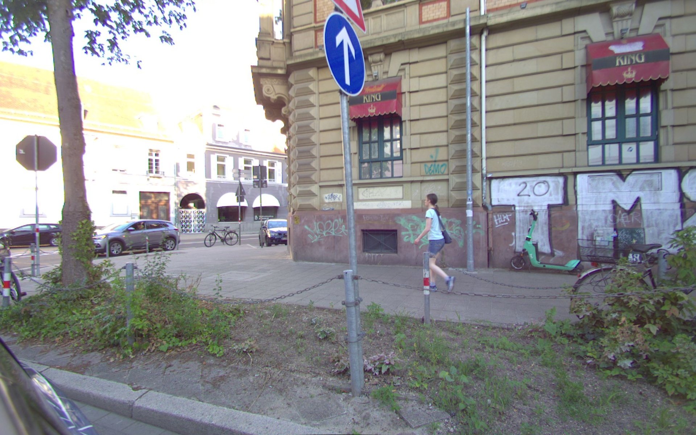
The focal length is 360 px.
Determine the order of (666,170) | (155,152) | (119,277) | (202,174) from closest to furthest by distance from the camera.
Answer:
1. (666,170)
2. (119,277)
3. (155,152)
4. (202,174)

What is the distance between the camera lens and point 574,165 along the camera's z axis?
7.06m

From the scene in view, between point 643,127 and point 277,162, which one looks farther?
point 277,162

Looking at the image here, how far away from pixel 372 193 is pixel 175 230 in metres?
13.6

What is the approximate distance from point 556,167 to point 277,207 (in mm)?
34946

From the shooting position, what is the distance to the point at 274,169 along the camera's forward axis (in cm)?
4034

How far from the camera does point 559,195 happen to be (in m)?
7.20

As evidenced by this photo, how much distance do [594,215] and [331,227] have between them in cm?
550

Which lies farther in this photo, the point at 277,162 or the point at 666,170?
the point at 277,162

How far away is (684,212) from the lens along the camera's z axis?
6345mm

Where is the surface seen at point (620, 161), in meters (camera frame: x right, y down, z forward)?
(5.29, -1.01, 6.90)

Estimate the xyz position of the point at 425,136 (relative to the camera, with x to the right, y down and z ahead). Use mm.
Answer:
(1888, -1760, 8254)

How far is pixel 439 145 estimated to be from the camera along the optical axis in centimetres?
813

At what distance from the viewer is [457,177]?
7796 millimetres

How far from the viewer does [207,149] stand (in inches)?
1367

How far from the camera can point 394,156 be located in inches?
337

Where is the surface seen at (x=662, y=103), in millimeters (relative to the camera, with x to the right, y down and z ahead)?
(5841, -2011, 6607)

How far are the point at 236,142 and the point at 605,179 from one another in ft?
113

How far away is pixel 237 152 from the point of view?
120ft

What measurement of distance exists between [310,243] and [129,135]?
27075 millimetres

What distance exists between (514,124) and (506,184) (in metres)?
1.19

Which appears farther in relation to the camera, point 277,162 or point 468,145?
point 277,162

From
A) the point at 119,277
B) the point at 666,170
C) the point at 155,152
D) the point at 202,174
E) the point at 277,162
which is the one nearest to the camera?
the point at 666,170
